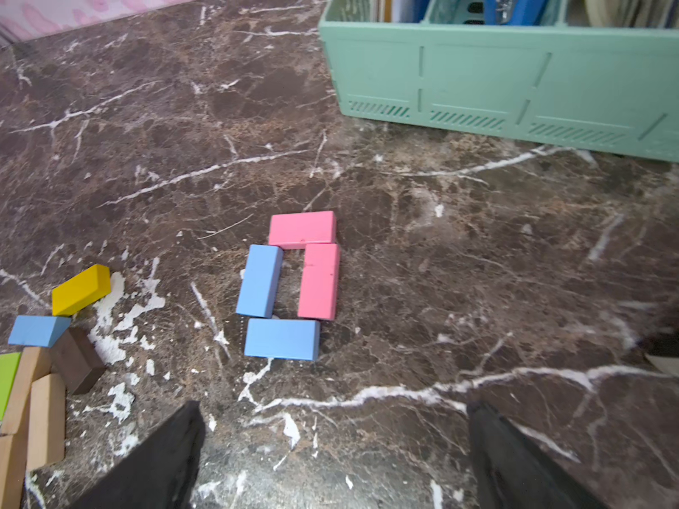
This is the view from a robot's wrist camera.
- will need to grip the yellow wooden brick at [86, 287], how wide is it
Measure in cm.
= 3.5
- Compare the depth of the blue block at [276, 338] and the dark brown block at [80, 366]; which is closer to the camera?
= blue block
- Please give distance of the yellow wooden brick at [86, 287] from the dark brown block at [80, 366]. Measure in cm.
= 7.6
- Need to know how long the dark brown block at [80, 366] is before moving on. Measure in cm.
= 6.2
